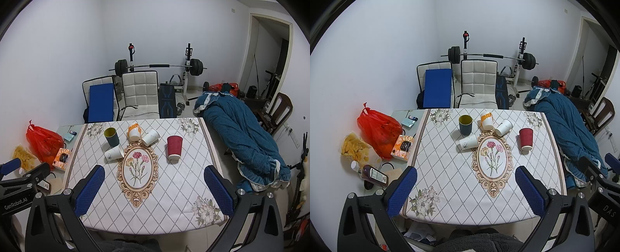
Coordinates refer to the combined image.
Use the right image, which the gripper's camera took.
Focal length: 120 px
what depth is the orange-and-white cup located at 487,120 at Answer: 65.8 centimeters.
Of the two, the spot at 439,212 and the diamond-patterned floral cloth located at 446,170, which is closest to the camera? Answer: The spot at 439,212.
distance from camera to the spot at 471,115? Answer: 76.8 centimeters.
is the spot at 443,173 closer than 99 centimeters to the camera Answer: Yes.
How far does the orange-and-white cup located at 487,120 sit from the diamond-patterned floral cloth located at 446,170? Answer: 35.1 centimeters.
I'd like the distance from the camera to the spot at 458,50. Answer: 160.6 centimeters.
